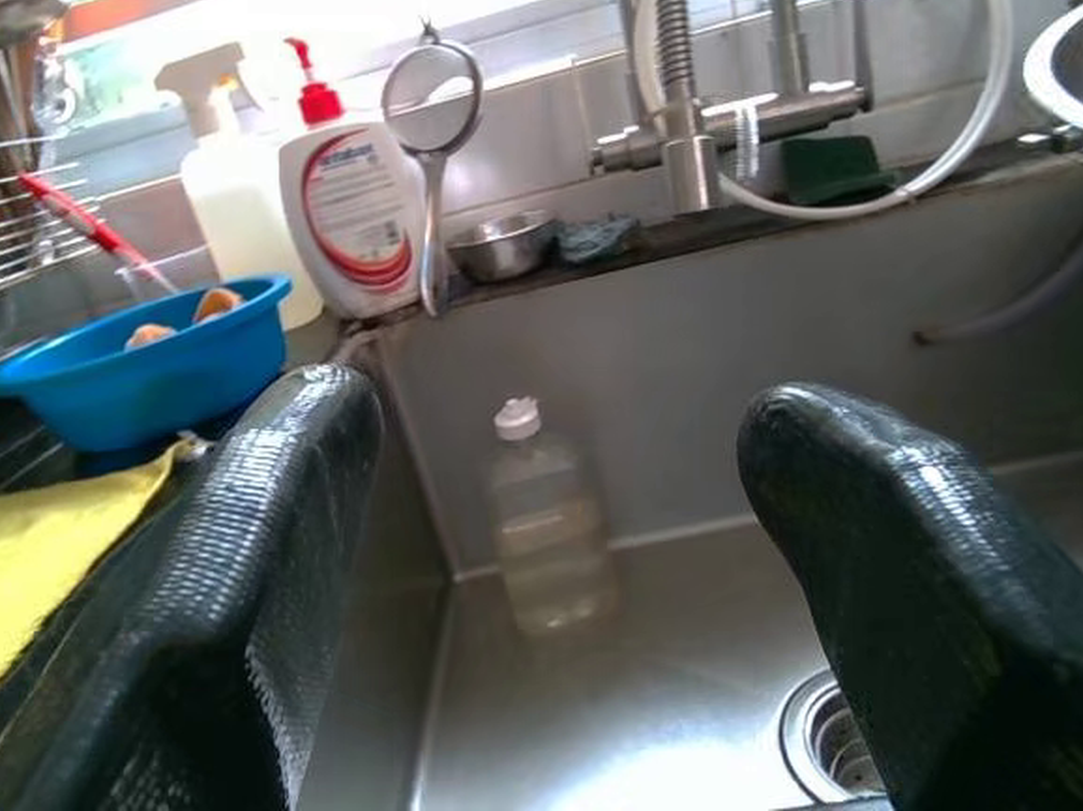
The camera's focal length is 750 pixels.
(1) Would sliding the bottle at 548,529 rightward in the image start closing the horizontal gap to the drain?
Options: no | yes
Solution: yes
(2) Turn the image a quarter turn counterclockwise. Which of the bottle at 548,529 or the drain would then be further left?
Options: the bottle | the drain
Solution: the bottle
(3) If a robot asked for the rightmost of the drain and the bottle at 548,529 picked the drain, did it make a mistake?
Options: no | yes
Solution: no
